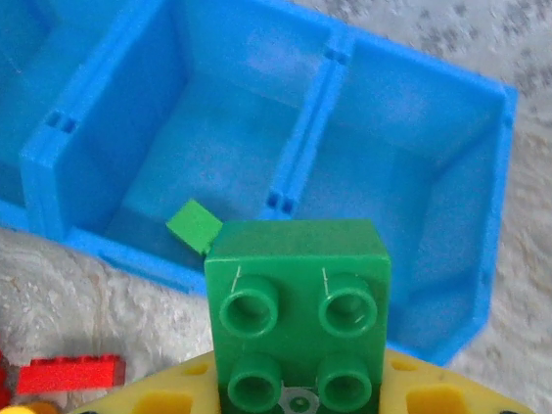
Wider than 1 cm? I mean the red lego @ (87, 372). Yes
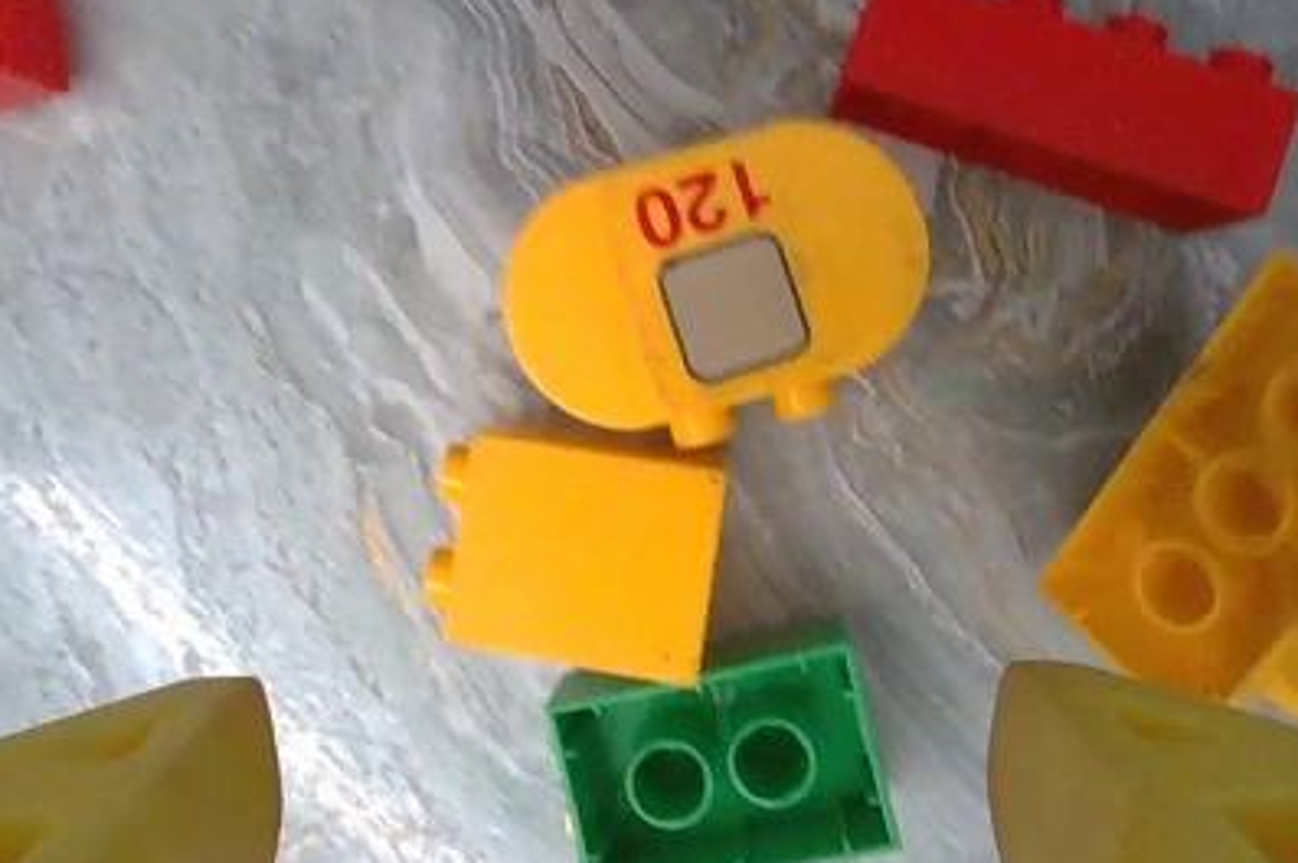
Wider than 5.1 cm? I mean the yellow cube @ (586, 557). No
